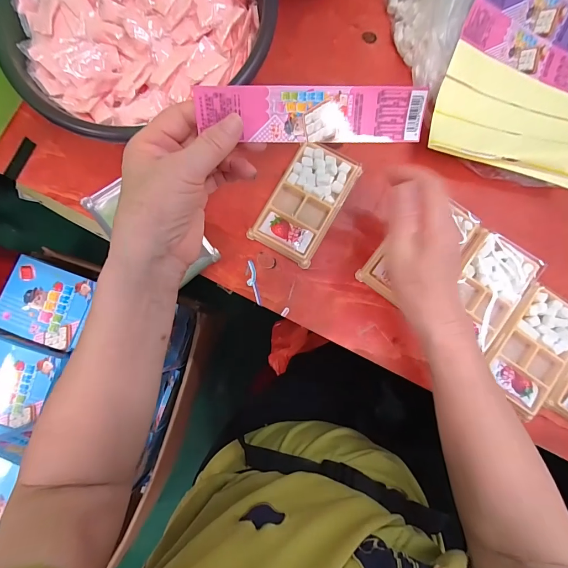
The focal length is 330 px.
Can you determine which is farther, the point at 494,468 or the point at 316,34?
the point at 316,34

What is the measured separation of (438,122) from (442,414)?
1.008ft

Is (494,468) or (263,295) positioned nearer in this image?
(494,468)

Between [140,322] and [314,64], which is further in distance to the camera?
[314,64]

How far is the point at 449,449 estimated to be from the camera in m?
0.31

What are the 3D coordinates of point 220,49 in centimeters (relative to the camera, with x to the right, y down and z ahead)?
(-6.7, -24.9, 35.2)

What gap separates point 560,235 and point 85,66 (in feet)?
1.84

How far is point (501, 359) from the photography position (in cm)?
36.7

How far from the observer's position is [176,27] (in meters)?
0.34

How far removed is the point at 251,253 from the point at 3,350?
586 mm

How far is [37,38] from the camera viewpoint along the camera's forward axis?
0.33 meters

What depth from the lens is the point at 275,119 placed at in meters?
0.25

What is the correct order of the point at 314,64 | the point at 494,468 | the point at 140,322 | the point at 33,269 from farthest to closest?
the point at 33,269
the point at 314,64
the point at 494,468
the point at 140,322

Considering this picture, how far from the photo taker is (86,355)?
242mm

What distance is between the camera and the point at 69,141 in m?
0.39

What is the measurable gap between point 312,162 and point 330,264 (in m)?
0.12

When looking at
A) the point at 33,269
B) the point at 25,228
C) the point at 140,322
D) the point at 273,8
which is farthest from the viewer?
the point at 25,228

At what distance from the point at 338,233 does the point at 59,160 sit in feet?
1.12

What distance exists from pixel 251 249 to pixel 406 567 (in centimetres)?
31.1

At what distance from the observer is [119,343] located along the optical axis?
0.24 m

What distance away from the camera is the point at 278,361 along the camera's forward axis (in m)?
0.61

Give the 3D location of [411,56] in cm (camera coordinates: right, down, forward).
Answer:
(15.2, -27.1, 39.5)

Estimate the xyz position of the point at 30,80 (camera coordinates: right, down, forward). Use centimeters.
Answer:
(-24.5, -19.7, 32.0)
